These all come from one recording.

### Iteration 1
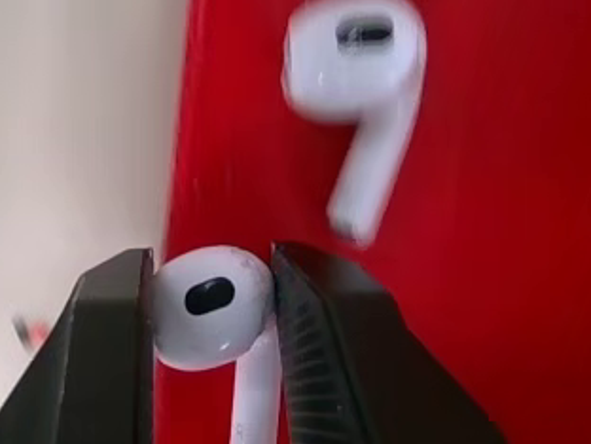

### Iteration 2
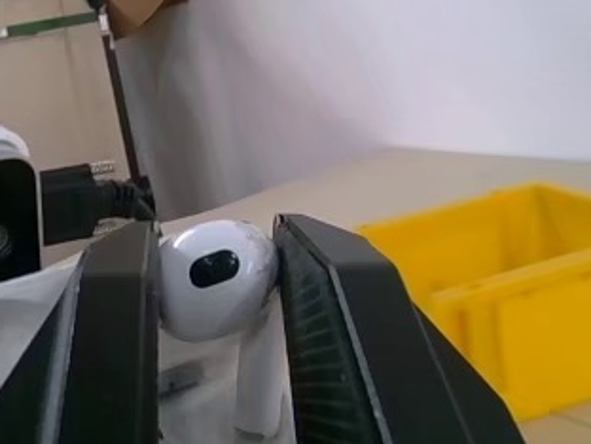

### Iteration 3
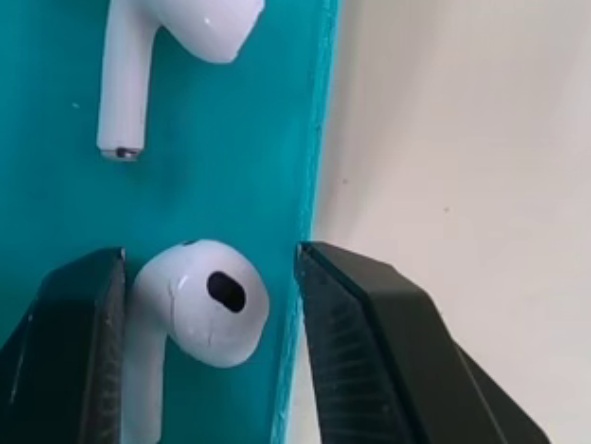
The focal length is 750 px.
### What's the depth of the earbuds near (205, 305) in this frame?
Roughly 9.7 centimetres from the viewpoint.

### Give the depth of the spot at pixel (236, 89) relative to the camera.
The spot at pixel (236, 89) sits about 11.8 centimetres away.

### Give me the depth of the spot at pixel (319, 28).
Depth: 12.2 centimetres.

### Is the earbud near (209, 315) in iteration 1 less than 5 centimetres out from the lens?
Nope

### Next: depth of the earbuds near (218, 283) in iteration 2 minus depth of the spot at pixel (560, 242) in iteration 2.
Close to -41.4 centimetres.

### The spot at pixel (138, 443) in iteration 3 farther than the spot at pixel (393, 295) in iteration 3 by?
About 2.9 centimetres.

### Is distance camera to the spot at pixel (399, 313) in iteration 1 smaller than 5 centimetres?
Nope

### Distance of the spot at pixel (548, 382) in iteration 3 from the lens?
14.3 centimetres.

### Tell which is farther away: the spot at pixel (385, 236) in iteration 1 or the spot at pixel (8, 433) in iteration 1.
It's the spot at pixel (385, 236) in iteration 1.

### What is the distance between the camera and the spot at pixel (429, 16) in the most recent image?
I'd say 12.8 centimetres.

